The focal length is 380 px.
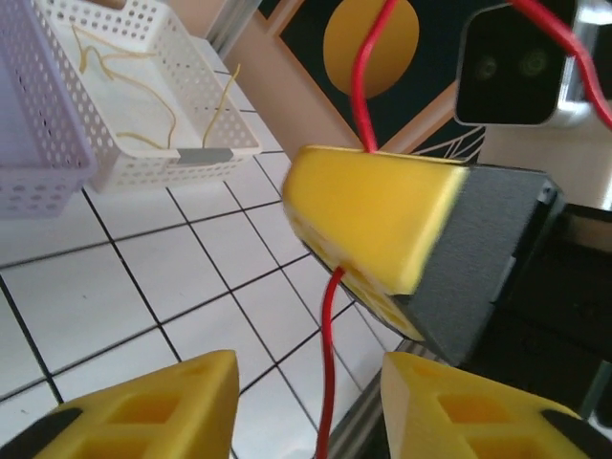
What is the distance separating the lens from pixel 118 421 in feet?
0.207

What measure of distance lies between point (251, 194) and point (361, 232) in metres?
0.509

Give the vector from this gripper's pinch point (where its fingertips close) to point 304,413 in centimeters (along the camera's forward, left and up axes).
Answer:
(32.8, 0.1, -16.9)

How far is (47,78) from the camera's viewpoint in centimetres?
36.0

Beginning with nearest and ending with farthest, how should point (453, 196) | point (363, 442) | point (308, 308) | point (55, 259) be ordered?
point (453, 196) < point (55, 259) < point (363, 442) < point (308, 308)

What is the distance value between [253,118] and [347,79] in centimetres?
18.8

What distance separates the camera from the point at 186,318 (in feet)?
1.291

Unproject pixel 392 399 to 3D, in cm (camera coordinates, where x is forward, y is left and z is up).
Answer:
(8.4, -2.0, -3.7)

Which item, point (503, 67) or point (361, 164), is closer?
point (361, 164)

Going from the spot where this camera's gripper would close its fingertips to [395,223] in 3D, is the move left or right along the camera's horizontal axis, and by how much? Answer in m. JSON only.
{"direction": "right", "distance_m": 0.019}

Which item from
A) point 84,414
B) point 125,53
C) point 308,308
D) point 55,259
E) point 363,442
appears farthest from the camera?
point 125,53

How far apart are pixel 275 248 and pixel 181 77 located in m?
0.302

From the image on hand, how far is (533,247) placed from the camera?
11.3 centimetres

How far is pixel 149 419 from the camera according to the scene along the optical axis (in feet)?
0.238

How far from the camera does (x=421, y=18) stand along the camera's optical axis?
23.83 inches

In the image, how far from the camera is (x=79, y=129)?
1.095 feet

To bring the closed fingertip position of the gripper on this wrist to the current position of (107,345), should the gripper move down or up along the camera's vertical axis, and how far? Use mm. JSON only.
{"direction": "down", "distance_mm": 66}

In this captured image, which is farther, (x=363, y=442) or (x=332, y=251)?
(x=363, y=442)

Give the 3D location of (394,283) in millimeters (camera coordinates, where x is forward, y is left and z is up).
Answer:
(85, -20, -12)

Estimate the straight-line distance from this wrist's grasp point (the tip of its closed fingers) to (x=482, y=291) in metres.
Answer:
0.050

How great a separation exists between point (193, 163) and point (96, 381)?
9.43 inches

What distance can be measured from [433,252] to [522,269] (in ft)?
0.159

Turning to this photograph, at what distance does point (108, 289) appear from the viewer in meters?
0.356

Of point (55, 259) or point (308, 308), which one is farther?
point (308, 308)

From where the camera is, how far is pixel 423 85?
0.627m

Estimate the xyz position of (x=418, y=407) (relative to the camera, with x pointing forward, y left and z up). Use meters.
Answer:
(0.067, -0.020, -0.032)

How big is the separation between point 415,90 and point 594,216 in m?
0.583
